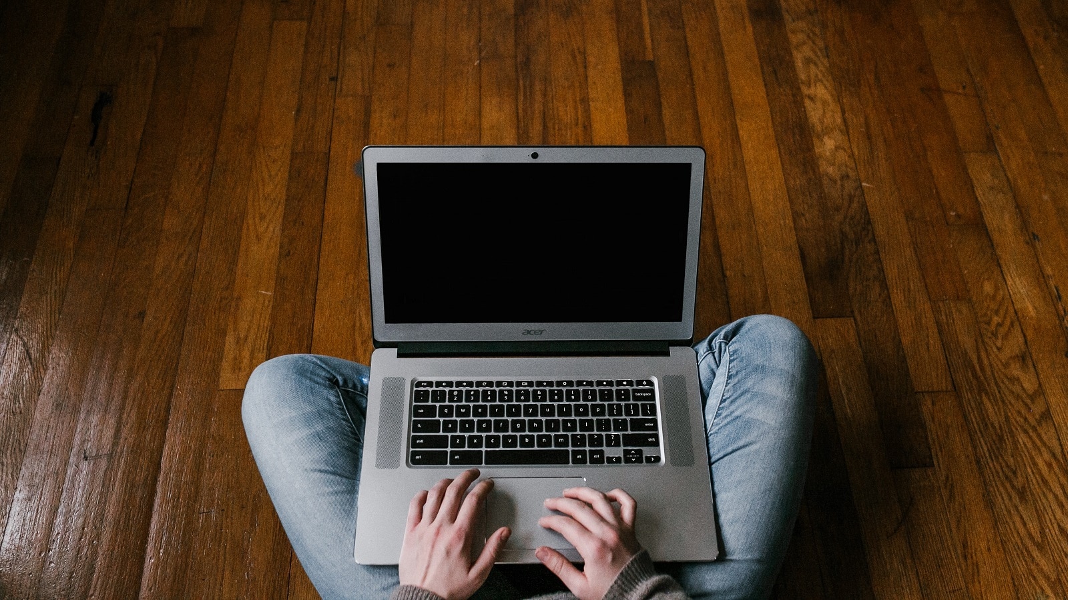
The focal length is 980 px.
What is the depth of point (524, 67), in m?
1.679
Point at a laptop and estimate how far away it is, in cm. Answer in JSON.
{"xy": [534, 339], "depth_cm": 111.5}
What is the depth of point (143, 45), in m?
1.677
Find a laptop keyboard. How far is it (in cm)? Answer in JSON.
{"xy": [533, 422], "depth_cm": 108.3}
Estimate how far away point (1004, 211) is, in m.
1.548
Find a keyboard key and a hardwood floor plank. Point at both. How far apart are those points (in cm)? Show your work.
Keyboard key: pixel (528, 457), depth ≈ 106.4 cm
Hardwood floor plank: pixel (264, 207), depth ≈ 153.0 cm
Offset in the image plane ≈ 52.3 cm
Depth offset = 153.0 − 106.4 = 46.6 cm
Distance = √(offset in the image plane² + depth offset²) = √(52.3² + 46.6²) = 70.0 cm
